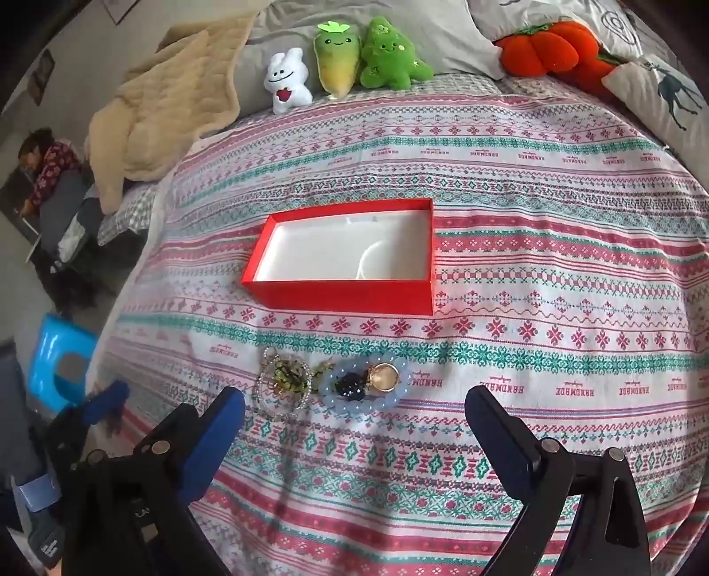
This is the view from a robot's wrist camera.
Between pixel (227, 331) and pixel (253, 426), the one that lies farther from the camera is pixel (227, 331).
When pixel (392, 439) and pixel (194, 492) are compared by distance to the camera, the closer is pixel (194, 492).
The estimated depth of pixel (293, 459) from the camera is 8.3 inches.
